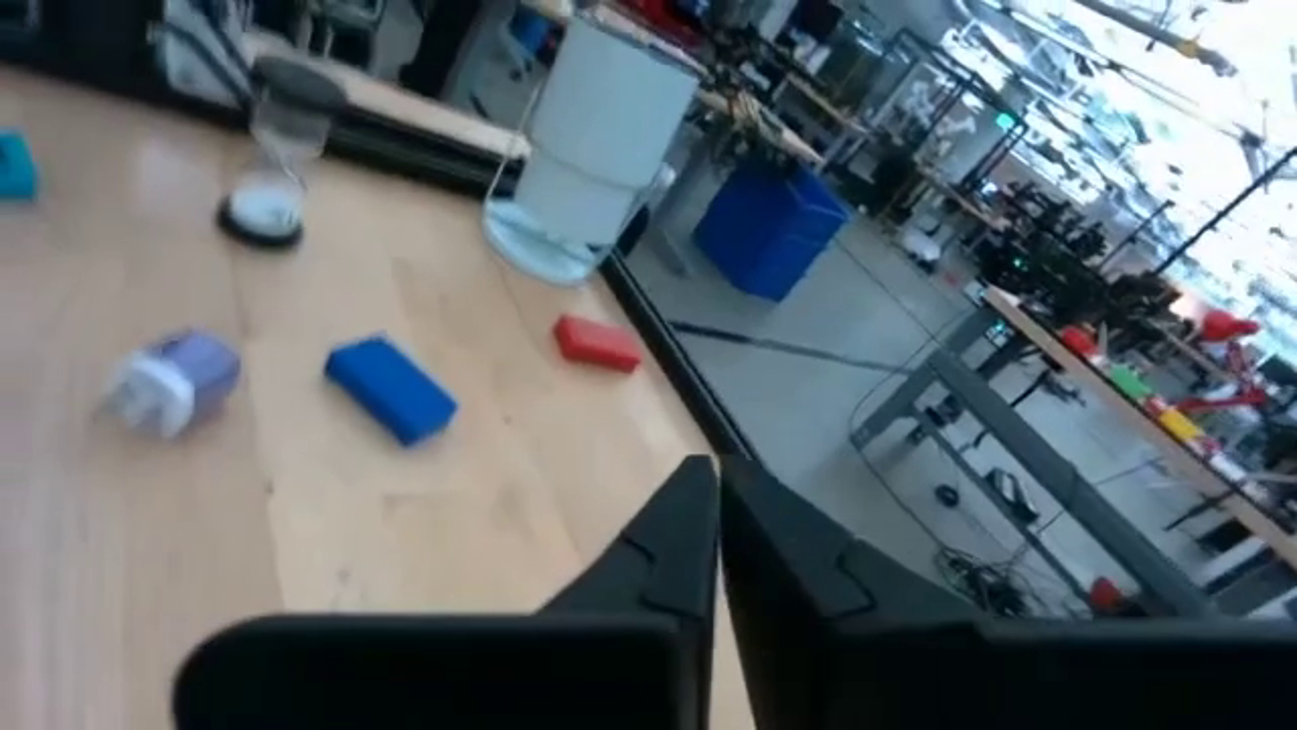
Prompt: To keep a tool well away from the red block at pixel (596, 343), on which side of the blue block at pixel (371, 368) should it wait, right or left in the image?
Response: Left

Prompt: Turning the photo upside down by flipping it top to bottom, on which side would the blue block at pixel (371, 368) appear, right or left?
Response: Left

